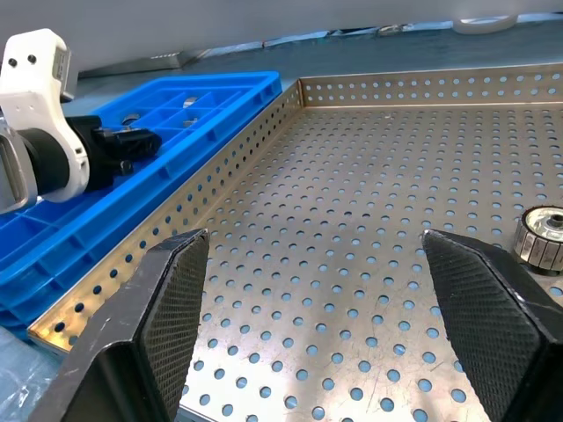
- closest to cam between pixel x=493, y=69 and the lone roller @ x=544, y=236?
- the lone roller @ x=544, y=236
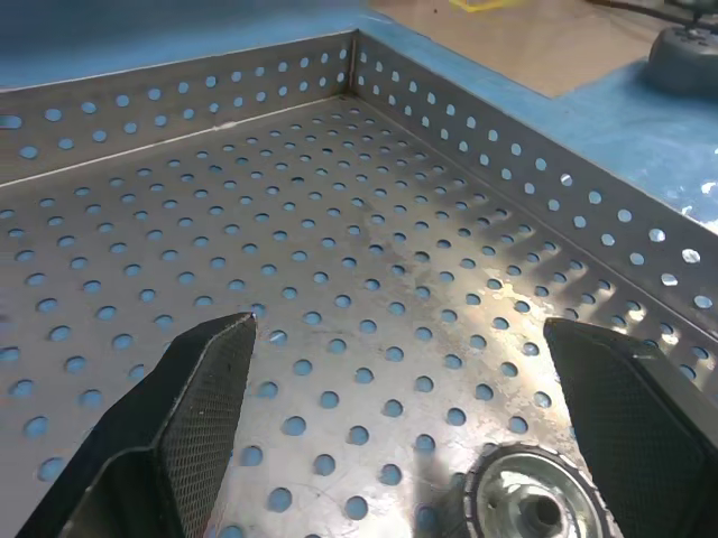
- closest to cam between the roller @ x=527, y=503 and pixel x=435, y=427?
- the roller @ x=527, y=503
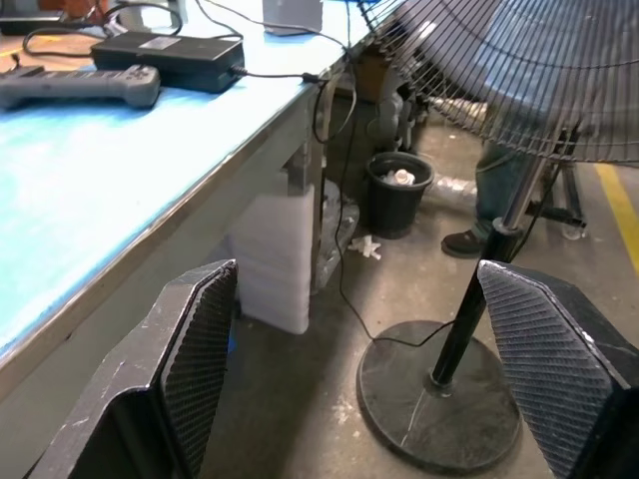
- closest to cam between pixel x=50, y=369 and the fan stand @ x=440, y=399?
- pixel x=50, y=369
